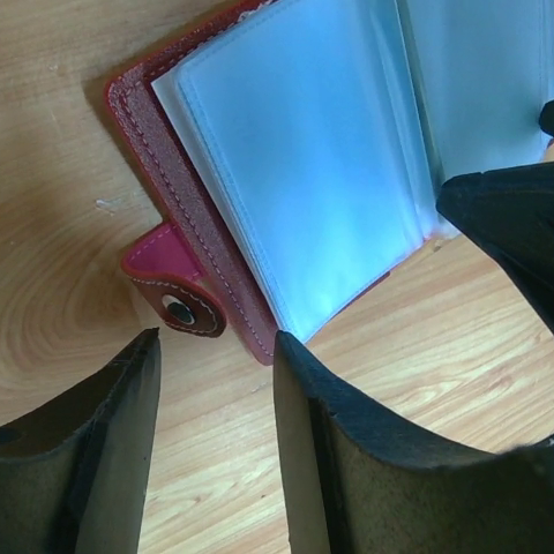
How far ahead, along the approach direction, is the card holder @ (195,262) from the gripper fingers? No need to be exact.
~17 millimeters.
Would the tool's pointing direction hit within 36 millimeters of the card holder? (Y/N)
Y.
